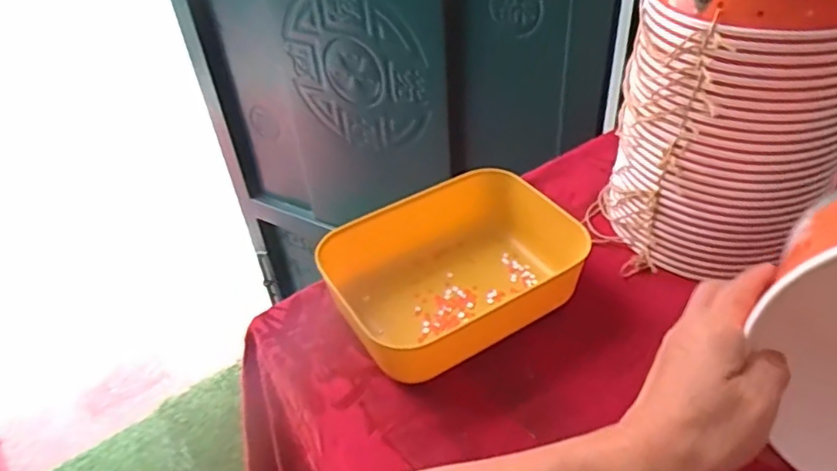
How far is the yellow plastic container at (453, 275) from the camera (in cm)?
48.3
